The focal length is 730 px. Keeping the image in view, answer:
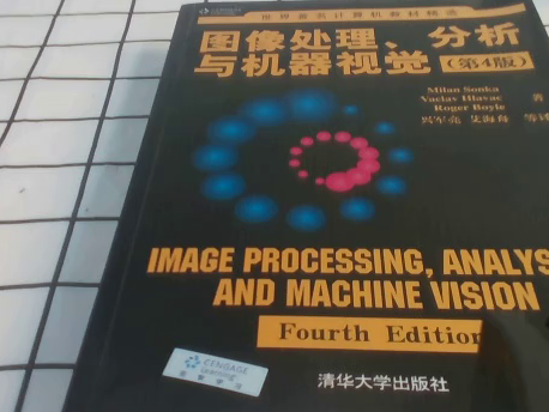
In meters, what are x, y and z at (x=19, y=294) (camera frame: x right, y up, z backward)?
(-0.109, -0.038, -0.312)

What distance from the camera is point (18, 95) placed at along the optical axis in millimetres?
430

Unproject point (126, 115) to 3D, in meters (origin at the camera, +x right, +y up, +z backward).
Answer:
(-0.083, 0.051, -0.406)

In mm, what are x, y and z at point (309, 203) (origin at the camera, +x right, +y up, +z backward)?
(14, 1, -289)

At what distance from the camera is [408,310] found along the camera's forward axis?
244mm

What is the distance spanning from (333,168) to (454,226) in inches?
2.27

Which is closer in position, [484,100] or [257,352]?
[257,352]

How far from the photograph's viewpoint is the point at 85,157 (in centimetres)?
38.0

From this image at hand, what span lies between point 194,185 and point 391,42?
0.475ft

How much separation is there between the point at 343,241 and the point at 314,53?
0.14 meters

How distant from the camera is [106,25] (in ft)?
1.60

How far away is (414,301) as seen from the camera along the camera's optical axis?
9.71 inches

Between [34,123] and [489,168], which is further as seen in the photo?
[34,123]

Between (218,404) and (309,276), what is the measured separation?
0.06 meters

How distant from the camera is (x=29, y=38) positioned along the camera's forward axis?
1.579 ft

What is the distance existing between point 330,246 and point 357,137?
0.231 ft

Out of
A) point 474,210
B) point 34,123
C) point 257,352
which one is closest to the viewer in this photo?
point 257,352

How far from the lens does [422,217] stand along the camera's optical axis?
11.00 inches

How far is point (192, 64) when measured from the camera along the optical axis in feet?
1.24

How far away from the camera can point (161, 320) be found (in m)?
0.25

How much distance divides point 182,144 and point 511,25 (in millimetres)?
186

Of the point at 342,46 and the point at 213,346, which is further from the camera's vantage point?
the point at 342,46

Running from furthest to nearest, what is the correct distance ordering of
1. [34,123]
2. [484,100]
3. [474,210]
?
[34,123] > [484,100] > [474,210]
